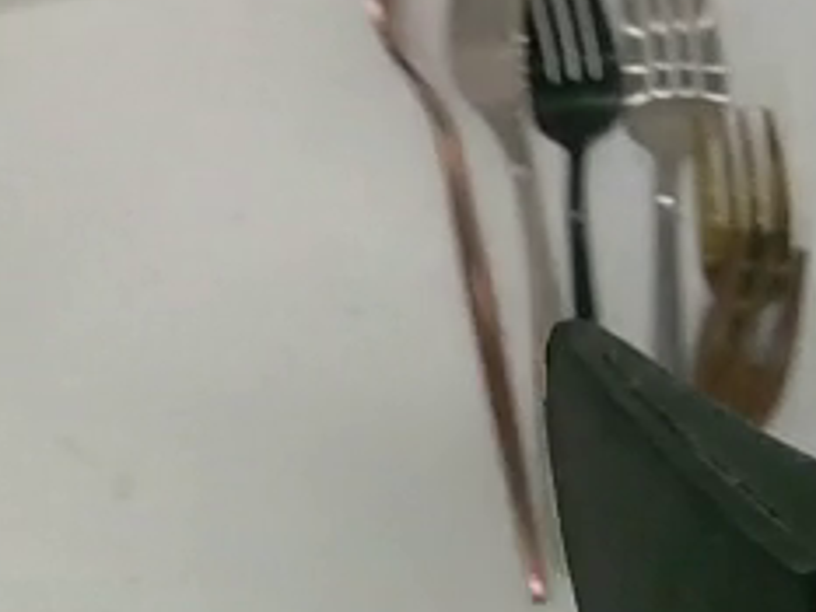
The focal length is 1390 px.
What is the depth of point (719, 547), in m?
0.09
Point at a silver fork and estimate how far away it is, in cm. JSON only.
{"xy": [667, 29], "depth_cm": 35.9}
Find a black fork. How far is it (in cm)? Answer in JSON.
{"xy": [576, 71], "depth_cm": 37.1}
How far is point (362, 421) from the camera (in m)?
0.42
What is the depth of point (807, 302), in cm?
34.6
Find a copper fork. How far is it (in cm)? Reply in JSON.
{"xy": [747, 222], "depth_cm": 34.9}
